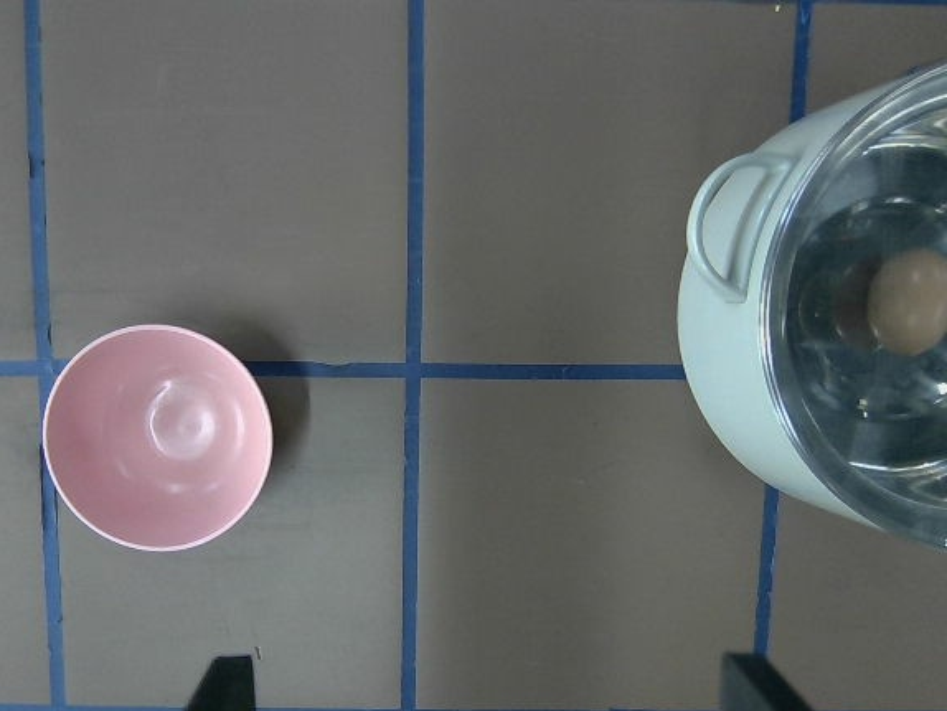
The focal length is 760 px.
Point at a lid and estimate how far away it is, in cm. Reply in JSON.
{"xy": [853, 306], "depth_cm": 45.6}
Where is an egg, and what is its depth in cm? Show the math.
Location: (908, 287)
Edge pixels: (906, 251), (906, 355)
Span in the image = 355 - 251 = 104 px
True span ~ 6.0 cm
Distance = focal length * true span / span in the image = 760 * 6.0 / 104 = 43.8 cm
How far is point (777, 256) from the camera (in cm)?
36.5
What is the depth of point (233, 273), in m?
0.492
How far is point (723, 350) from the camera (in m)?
0.412
